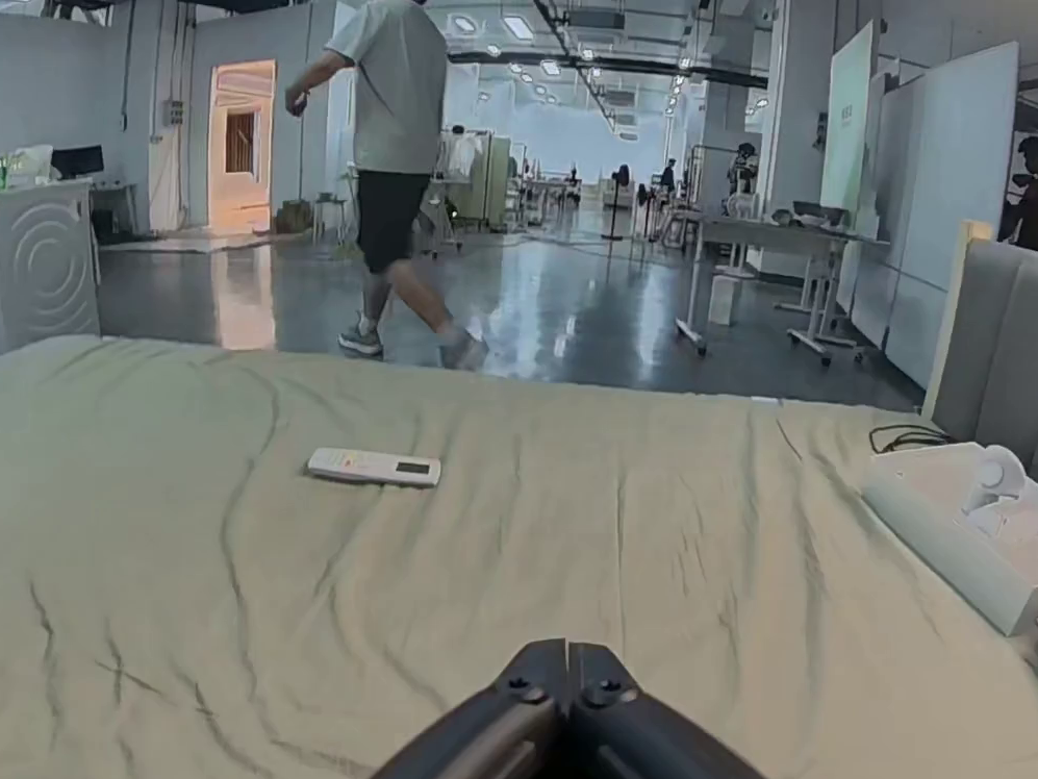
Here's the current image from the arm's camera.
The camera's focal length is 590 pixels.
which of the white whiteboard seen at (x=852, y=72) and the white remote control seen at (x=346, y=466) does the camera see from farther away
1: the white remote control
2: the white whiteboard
2
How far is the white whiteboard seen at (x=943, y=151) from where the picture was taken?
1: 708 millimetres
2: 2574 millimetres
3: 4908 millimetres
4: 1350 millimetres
2
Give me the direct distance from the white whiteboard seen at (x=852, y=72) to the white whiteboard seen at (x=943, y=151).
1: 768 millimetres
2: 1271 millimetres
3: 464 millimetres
2
